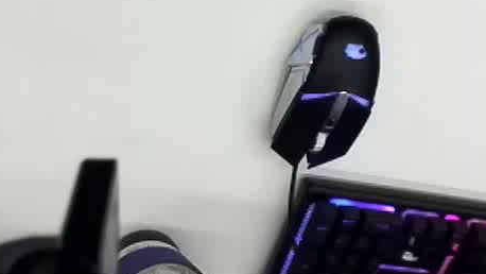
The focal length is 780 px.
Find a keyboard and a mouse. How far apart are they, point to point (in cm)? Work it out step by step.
Keyboard: pixel (414, 263), depth ~ 64.8 cm
Mouse: pixel (324, 104), depth ~ 52.6 cm
Gap across the image ~ 16.4 cm
Depth gap = 64.8 - 52.6 = 12.2 cm
Total distance = sqrt(gap across the image**2 + depth gap**2) = sqrt(16.4**2 + 12.2**2) = 20.4 cm
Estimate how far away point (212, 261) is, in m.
0.627
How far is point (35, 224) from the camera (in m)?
0.579
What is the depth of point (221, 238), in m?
0.616
